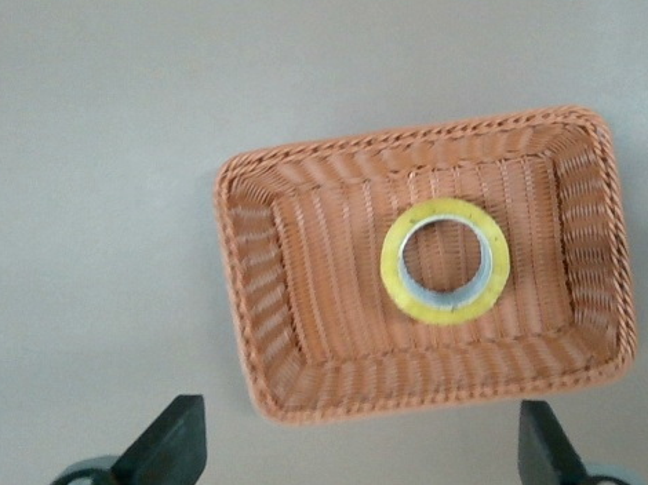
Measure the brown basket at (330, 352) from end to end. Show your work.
True span ≈ 34.4 cm
Opposite edges: (231, 294), (624, 240)
Span in the image = √((624 - 231)² + (294 - 240)²) = 397 px
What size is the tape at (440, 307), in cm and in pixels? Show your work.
True span ≈ 11.3 cm
Opposite edges: (381, 261), (509, 261)
Span in the image = 509 - 381 = 128 px
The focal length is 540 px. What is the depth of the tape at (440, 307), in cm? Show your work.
Depth = focal length × true span / span in the image = 540 × 11.3 / 128 = 47.7 cm
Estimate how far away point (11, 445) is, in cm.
54.4
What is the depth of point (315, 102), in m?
0.52
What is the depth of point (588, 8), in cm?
50.5
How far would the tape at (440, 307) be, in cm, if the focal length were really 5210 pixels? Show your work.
Depth = focal length × true span / span in the image = 5210 × 11.3 / 128 = 459.9 cm
